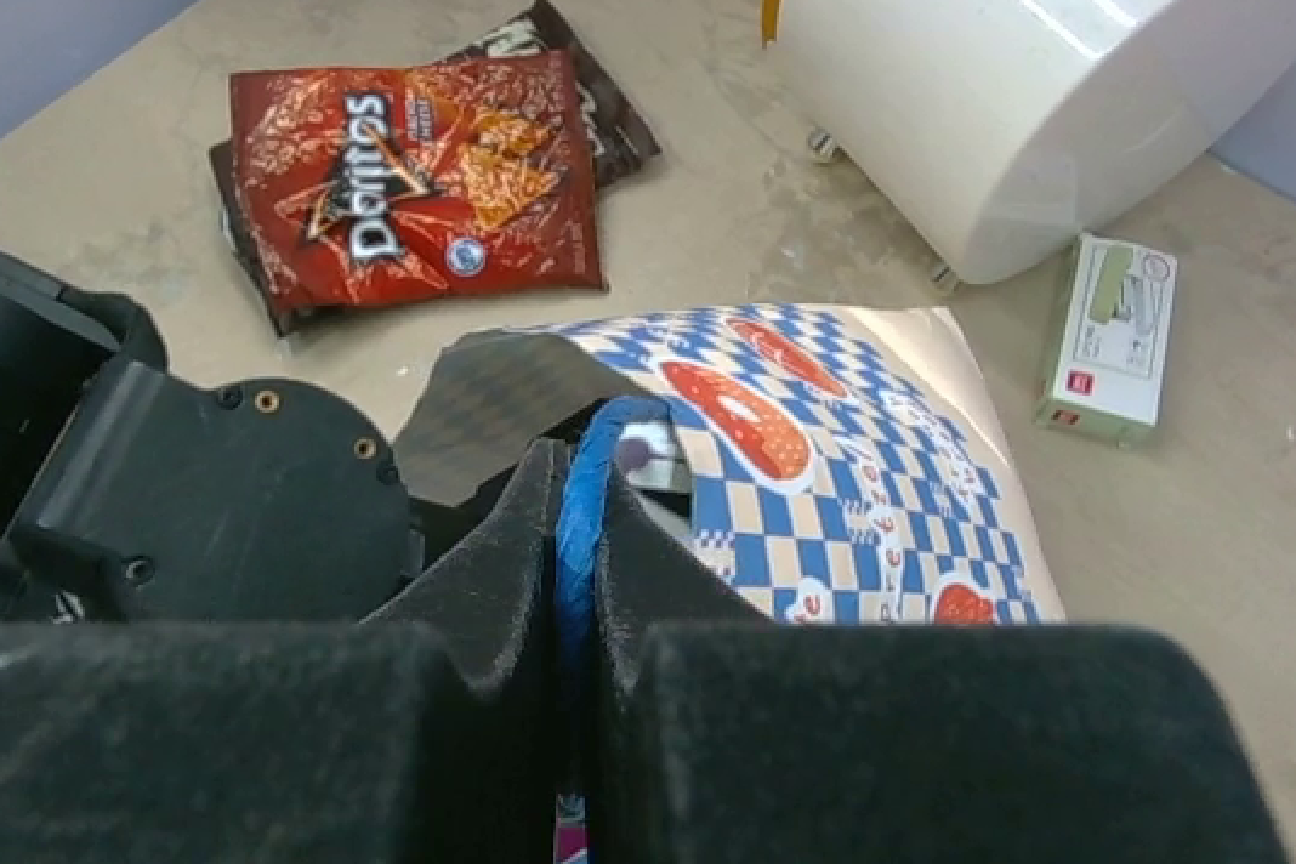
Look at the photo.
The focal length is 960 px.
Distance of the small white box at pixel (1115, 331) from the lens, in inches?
21.1 in.
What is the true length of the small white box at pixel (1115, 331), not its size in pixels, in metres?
Around 0.118 m long.
